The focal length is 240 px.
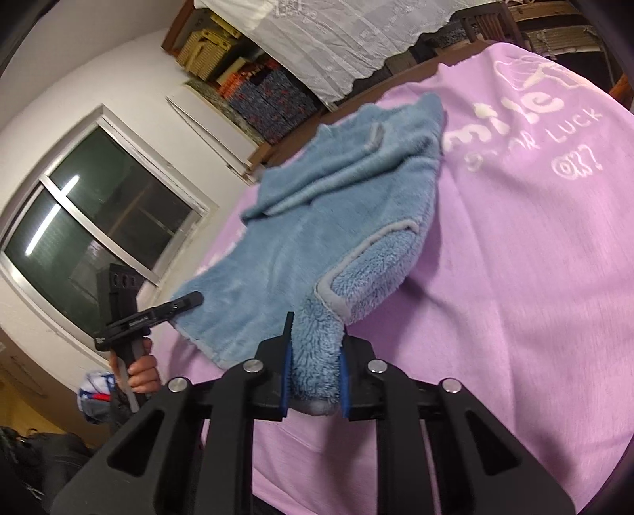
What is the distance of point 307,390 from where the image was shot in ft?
0.28

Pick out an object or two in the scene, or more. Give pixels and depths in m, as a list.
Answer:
- garment (317,237): 0.259 m
- purple blanket (514,297): 0.097 m

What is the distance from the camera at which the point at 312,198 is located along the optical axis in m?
0.33

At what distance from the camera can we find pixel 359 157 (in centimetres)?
27.6

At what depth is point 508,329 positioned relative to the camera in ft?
0.30

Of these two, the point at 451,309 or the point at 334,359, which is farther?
the point at 451,309

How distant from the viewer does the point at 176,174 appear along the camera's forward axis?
4.207 feet

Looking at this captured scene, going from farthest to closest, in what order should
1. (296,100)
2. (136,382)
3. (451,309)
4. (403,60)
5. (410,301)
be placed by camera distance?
(296,100)
(403,60)
(136,382)
(410,301)
(451,309)

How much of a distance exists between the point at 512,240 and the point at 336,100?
1.32m

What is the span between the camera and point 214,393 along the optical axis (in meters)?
0.06

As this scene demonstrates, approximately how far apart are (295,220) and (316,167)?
0.267ft

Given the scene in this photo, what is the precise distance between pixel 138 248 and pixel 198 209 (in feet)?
1.57

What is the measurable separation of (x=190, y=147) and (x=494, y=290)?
1.69 metres

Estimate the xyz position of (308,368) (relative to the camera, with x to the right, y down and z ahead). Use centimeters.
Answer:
(-0.2, 4.4, 9.1)

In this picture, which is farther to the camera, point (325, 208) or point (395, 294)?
point (325, 208)

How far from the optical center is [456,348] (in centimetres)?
10.8

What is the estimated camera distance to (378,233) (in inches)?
5.14

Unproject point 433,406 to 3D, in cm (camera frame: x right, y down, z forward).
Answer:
(3.9, 4.7, 6.1)
